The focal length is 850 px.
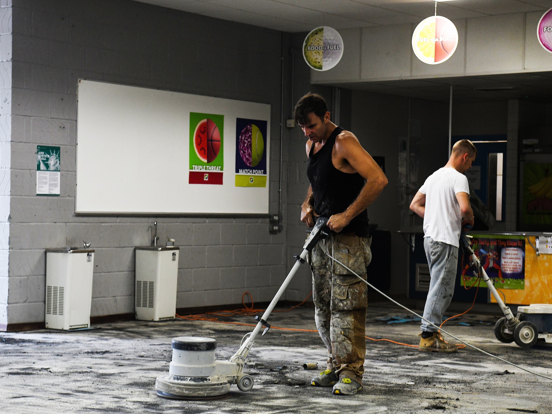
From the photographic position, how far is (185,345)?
15.5 feet

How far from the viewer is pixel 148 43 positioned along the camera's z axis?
8.93 m

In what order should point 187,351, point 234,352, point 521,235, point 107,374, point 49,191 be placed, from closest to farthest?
point 187,351
point 107,374
point 234,352
point 49,191
point 521,235

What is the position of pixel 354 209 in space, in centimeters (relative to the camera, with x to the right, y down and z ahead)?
(45, 1, 490)

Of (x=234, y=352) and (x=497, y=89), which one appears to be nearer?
(x=234, y=352)

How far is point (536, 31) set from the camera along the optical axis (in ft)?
28.4

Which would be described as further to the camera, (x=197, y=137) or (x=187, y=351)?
(x=197, y=137)

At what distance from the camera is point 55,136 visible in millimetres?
8075

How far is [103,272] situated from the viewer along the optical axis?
854 cm

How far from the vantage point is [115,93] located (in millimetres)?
8591

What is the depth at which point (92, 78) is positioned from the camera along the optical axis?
840 centimetres

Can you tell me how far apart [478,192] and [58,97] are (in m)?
6.35

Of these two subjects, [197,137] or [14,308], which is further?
[197,137]

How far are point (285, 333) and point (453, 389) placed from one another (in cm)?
278

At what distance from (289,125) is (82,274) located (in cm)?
357

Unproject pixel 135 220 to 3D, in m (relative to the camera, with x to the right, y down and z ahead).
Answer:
(-1.46, 0.14, 8.83)

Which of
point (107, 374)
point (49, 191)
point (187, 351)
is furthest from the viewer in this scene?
point (49, 191)

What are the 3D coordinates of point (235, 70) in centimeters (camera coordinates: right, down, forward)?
(-47, -159, 990)

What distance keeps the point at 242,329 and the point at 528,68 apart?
3.94 m

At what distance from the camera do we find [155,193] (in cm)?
899

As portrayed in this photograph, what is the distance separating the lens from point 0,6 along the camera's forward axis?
781cm

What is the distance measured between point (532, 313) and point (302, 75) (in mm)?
4490

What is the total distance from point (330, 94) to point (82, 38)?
11.0 ft
